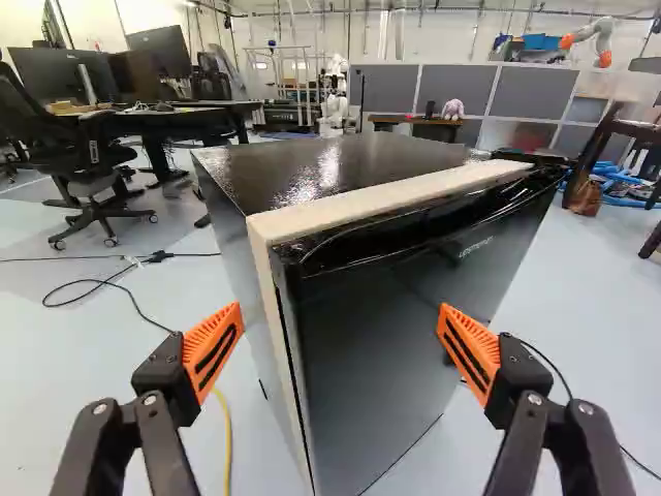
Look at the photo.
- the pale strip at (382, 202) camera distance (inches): 9.3
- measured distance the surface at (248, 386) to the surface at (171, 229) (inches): 62.6
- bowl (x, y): bowl not found
